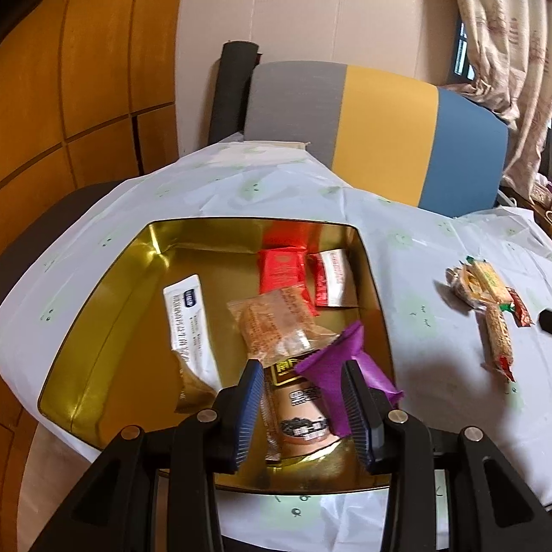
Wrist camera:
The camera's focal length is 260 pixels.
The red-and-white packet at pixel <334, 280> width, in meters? 0.043 m.
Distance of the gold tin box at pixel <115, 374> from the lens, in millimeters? 197 mm.
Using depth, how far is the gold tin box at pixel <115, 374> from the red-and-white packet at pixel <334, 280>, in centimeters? 24.7 cm.
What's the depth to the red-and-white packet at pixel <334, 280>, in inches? 11.0 in.
